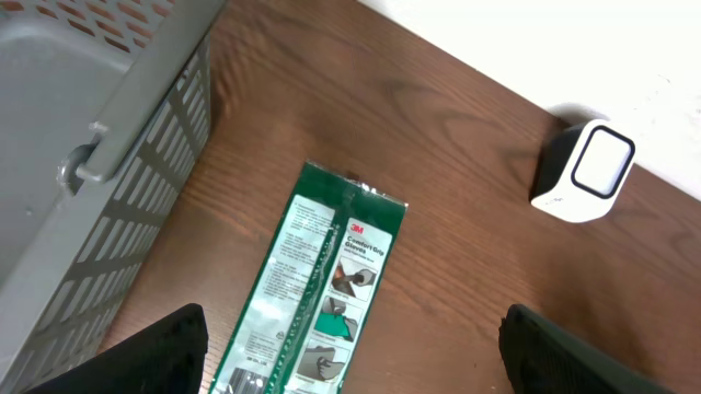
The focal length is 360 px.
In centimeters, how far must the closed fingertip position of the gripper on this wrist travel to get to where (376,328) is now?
35.9

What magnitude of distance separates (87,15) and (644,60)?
0.593 meters

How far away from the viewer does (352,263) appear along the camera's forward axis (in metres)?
0.422

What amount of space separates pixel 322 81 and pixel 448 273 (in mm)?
300

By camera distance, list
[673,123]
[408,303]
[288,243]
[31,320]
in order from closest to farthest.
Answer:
[31,320] < [288,243] < [408,303] < [673,123]

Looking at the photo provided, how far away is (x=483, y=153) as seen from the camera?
0.509 meters

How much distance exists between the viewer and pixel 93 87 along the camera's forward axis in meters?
0.368

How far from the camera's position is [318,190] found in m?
0.434

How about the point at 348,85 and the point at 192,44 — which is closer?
the point at 192,44

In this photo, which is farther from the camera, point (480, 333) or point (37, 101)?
point (480, 333)

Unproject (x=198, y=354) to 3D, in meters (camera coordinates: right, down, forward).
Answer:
(-0.040, 0.041, 0.093)

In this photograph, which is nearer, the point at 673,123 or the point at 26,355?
the point at 26,355

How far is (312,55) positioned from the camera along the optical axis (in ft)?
1.534

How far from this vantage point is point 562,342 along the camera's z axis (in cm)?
7.1

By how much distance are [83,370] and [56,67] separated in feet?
1.408

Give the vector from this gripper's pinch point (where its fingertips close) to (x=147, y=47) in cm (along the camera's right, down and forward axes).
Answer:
(-8.6, -9.7, 5.4)

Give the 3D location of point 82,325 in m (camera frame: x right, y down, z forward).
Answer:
(-0.183, 0.087, 0.239)

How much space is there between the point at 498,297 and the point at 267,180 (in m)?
0.341

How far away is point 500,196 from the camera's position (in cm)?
50.4

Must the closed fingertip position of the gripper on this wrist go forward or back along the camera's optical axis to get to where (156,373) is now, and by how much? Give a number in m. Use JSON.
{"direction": "back", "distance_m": 0.022}

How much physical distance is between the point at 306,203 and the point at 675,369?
1.990ft

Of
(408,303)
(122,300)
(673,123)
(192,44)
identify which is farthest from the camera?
(673,123)

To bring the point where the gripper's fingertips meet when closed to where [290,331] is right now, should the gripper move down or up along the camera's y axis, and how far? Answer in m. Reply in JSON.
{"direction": "down", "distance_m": 0.114}

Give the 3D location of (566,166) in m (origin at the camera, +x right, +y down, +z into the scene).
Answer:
(0.278, -0.039, 0.459)

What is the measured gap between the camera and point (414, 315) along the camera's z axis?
445 mm

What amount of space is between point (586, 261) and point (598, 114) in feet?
0.712

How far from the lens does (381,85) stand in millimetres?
486
